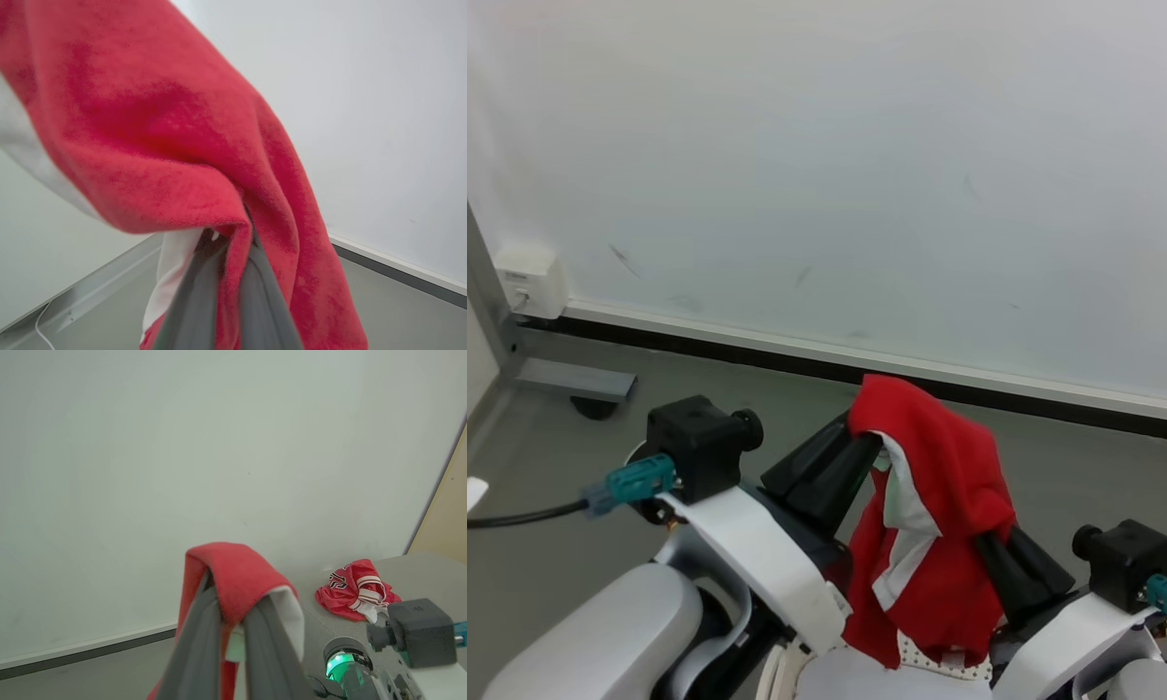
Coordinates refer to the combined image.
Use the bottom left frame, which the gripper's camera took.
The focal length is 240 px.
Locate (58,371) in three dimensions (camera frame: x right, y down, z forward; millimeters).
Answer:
(-339, -300, 443)

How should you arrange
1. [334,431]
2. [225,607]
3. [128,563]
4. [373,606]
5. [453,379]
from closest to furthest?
[225,607]
[373,606]
[128,563]
[334,431]
[453,379]

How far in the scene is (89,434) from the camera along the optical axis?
0.51m

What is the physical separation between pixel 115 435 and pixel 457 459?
1736mm

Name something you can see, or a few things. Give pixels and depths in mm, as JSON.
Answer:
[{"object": "jersey", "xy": [353, 590], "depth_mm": 556}]

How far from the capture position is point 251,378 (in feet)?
2.13

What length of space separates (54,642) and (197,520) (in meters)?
0.53

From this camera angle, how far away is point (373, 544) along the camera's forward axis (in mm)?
1349

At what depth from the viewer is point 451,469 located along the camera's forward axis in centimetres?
135.8

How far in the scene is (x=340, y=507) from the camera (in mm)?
1061

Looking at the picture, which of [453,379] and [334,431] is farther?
[453,379]

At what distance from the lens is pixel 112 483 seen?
56.2 cm

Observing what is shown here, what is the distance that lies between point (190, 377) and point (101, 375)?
0.652 ft

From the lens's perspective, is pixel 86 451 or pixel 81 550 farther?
pixel 81 550

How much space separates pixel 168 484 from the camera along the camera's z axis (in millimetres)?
635

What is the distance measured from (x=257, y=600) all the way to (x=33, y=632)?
2.553 feet

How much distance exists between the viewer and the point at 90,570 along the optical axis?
0.60 metres

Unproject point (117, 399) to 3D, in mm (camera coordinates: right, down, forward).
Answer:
(-253, -275, 509)
